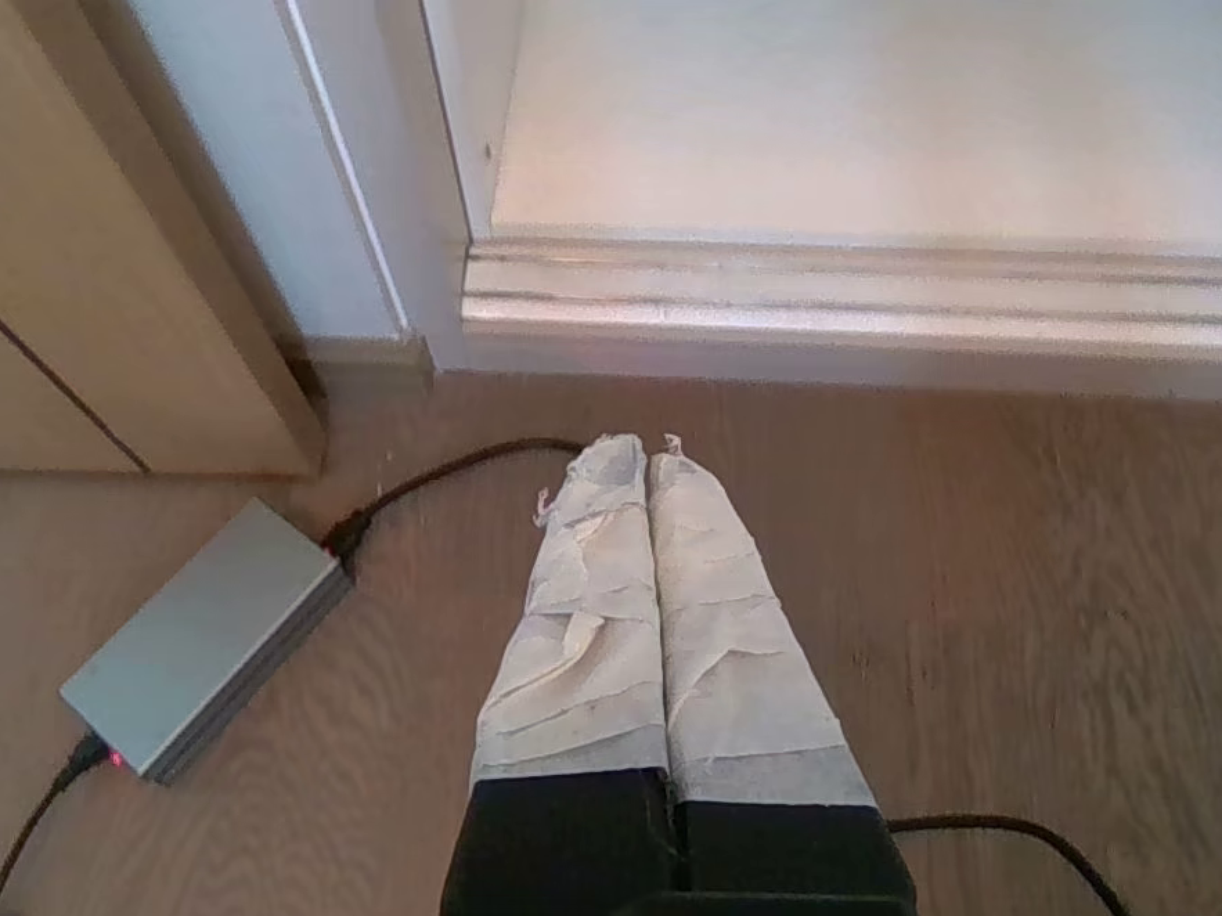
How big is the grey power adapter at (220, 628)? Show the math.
Physical span ≈ 21.3 cm
Opposite edges: (106, 743), (309, 540)
Span in the image = √((309 - 106)² + (743 - 540)²) = 287 px
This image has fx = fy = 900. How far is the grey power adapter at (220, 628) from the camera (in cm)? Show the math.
Depth = focal length × physical span / span in the image = 900 × 21.3 / 287 = 66.8 cm
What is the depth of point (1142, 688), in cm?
69.4
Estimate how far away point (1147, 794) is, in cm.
66.3
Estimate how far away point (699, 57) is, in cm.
89.8
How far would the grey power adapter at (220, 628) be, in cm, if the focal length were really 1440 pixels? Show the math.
Depth = focal length × physical span / span in the image = 1440 × 21.3 / 287 = 106.9 cm
